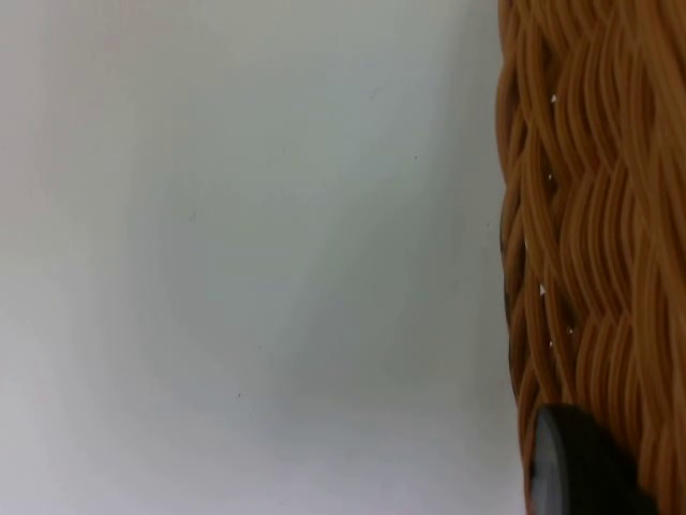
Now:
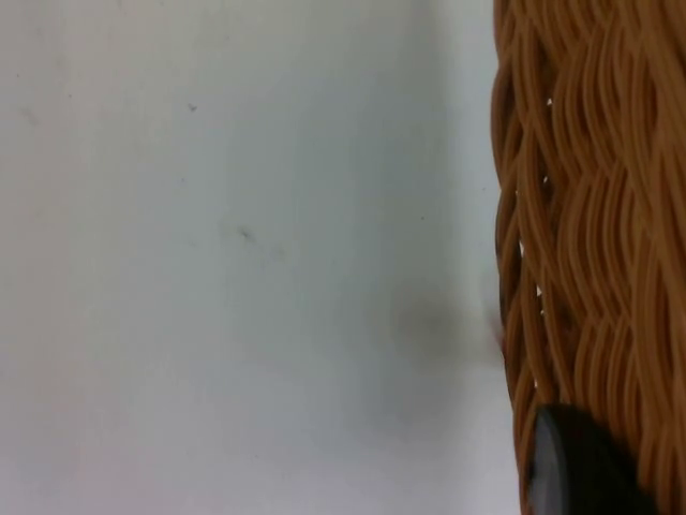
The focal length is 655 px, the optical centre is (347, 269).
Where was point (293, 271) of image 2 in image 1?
hidden
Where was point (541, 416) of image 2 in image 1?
on the gripper
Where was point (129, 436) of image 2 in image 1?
out of view
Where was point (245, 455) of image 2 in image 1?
out of view
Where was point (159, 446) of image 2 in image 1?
out of view
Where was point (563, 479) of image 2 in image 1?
on the gripper
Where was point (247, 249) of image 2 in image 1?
hidden
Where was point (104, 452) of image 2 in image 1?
out of view
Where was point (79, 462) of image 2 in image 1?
out of view
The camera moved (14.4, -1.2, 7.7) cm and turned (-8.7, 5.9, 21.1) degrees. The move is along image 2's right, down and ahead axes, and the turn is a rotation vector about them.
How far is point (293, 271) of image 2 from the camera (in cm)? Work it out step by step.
Match in image 1: hidden, so can't triangulate
Depth by eye: about 30.9 cm
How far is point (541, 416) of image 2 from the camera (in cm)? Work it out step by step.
Match in image 1: it moves with the camera, so can't triangulate
Depth by eye: about 13.2 cm
